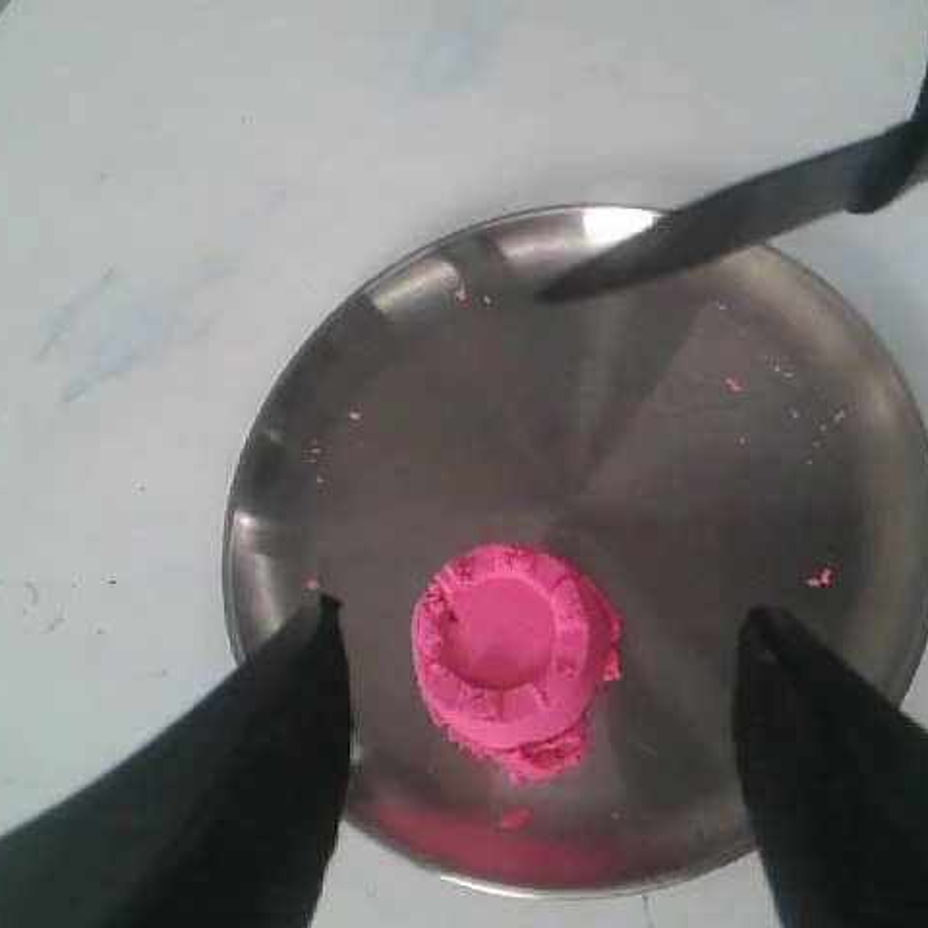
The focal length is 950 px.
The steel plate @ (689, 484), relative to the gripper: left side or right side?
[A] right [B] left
[A] right
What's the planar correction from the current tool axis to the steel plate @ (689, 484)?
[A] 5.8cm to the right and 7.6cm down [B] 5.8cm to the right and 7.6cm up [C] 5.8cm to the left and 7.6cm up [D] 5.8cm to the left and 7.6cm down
[A] 5.8cm to the right and 7.6cm down
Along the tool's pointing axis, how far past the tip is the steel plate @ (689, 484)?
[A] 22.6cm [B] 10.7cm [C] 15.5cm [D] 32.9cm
[A] 22.6cm
